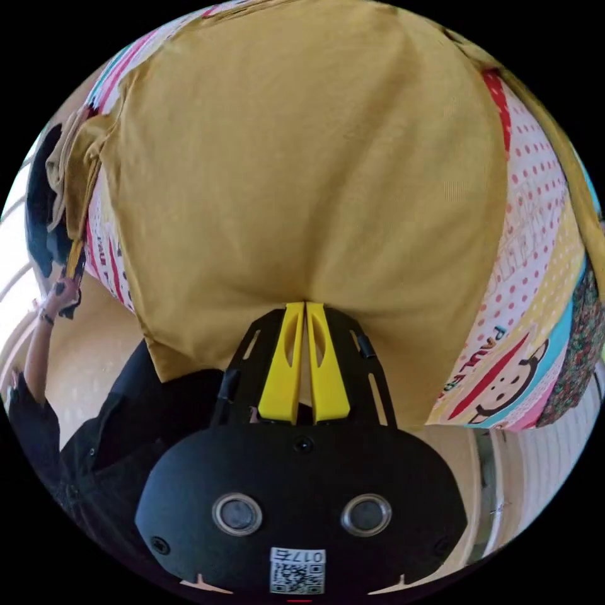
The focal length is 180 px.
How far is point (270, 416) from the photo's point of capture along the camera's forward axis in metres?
0.058

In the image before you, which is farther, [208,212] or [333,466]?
[208,212]

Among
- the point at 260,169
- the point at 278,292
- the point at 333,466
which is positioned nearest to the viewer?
the point at 333,466

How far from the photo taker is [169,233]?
160 mm

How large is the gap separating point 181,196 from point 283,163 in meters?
0.118

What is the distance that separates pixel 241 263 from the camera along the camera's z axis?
6.20 inches

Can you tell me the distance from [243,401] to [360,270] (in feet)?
0.401

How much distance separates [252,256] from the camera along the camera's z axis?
15.1 cm

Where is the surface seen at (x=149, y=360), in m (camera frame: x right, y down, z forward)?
(-0.306, 0.101, 0.257)

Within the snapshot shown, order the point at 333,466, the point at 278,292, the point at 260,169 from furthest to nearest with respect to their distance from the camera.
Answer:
1. the point at 278,292
2. the point at 260,169
3. the point at 333,466

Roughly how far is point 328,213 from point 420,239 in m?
0.072

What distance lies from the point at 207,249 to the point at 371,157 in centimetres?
16.9

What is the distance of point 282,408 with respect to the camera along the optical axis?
60 mm

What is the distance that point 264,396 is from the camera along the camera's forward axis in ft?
0.209

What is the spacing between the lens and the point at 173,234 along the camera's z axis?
15.9 cm

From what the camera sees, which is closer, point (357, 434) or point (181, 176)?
point (357, 434)

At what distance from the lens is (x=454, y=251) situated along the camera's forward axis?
0.103 m

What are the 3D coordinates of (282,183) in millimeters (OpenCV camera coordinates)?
(-17, -100, 117)

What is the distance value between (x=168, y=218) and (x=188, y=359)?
0.834ft

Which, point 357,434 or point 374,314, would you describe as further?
point 374,314

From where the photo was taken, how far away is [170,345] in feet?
0.838

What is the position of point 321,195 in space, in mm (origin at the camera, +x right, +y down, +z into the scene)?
(13, -86, 116)

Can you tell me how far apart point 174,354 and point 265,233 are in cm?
29.6
